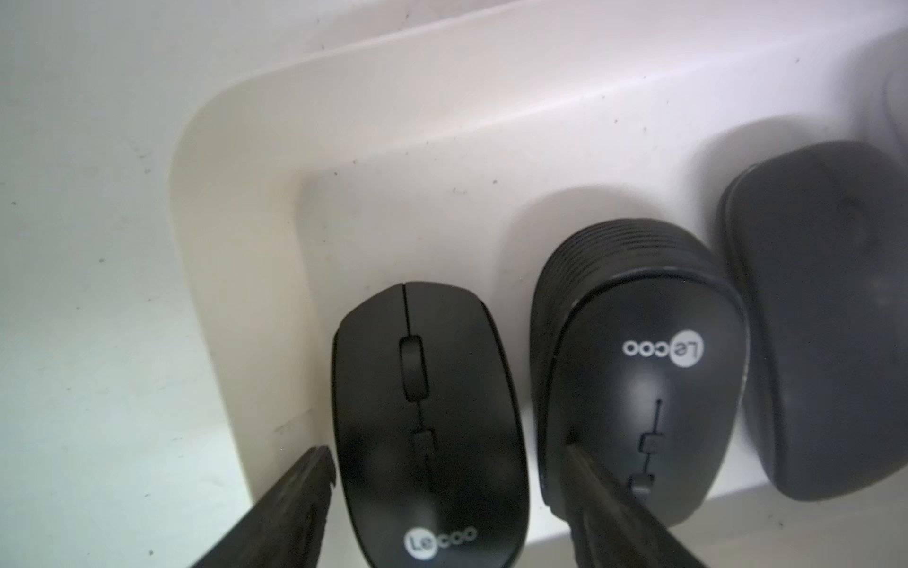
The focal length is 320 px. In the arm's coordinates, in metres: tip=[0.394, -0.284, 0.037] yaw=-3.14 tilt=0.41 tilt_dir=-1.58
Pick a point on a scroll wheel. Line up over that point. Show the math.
Scroll wheel: at (411, 344)
Where the gripper would land: (449, 460)
Offset right in the picture: about -0.011 m
Offset up in the picture: about 0.033 m
Picture right, in the arm's axes = (cos(yaw), sin(yaw)) = (cos(-3.14), sin(-3.14)) = (-1.000, -0.002)
Picture up, in the arm's axes = (-sin(yaw), cos(yaw)) = (0.002, -1.000)
Move = offset right * picture right + offset up * picture up = -0.011 * (-1.000, -0.002) + 0.033 * (0.002, -1.000) = (0.011, -0.033) m
Goal = tip + move = (0.394, -0.284) + (0.011, -0.033) = (0.405, -0.317) m
Distance to move = sqrt(0.011^2 + (-0.033)^2) = 0.035 m
Lined up to begin with (within 0.02 m)? 0.035 >= 0.02, so no
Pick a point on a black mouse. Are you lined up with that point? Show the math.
Black mouse: at (427, 417)
Where the gripper would land: (449, 460)
Offset right in the picture: about -0.006 m
Offset up in the picture: about 0.015 m
Picture right, in the arm's axes = (cos(yaw), sin(yaw)) = (cos(-3.14), sin(-3.14)) = (-1.000, -0.002)
Picture up, in the arm's axes = (-sin(yaw), cos(yaw)) = (0.002, -1.000)
Move = offset right * picture right + offset up * picture up = -0.006 * (-1.000, -0.002) + 0.015 * (0.002, -1.000) = (0.006, -0.015) m
Goal = tip + move = (0.394, -0.284) + (0.006, -0.015) = (0.400, -0.299) m
Distance to move = sqrt(0.006^2 + (-0.015)^2) = 0.016 m
Lined up (within 0.02 m)? 0.016 < 0.02, so yes
